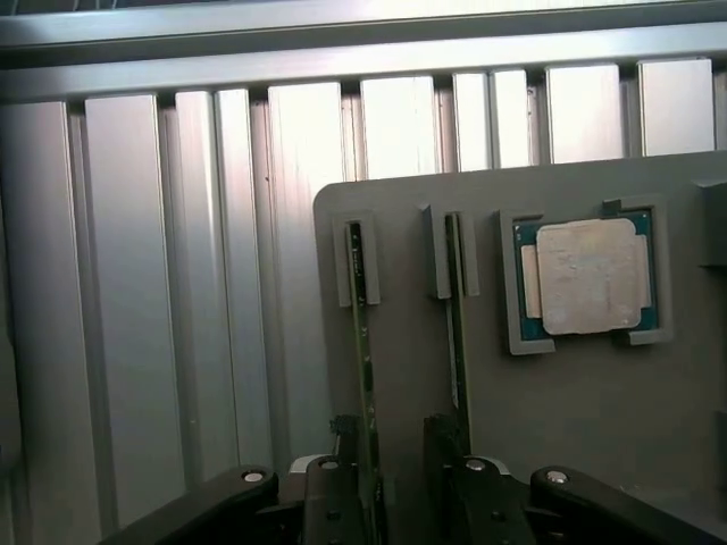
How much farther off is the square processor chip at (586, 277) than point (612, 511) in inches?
3.5 inches
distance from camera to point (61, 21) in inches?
7.5 inches
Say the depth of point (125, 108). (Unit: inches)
7.6 inches
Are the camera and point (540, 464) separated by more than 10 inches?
no
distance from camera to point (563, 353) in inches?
7.3 inches
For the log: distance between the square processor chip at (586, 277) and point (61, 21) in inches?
9.6 inches
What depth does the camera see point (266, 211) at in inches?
7.7 inches
